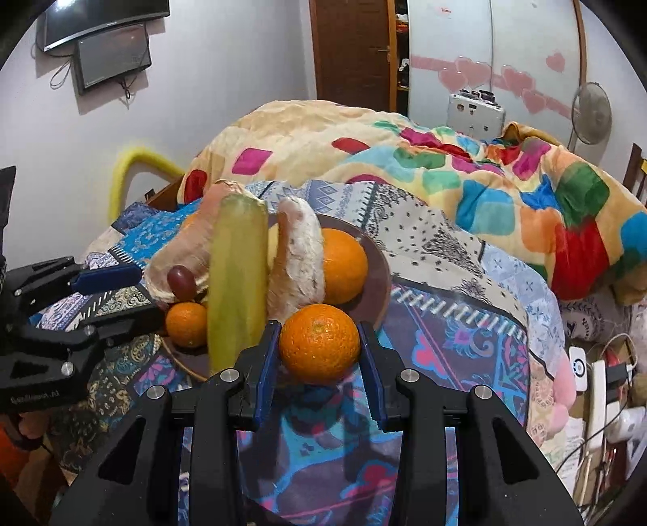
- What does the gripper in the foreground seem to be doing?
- Picking up or placing an orange
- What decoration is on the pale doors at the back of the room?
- They have a pink band and pink hearts on them.
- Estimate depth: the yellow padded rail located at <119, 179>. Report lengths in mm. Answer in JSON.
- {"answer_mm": 872}
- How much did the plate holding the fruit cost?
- Can't tell from the photo
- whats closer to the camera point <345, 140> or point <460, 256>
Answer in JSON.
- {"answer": "point <460, 256>"}
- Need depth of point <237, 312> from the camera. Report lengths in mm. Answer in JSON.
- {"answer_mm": 124}
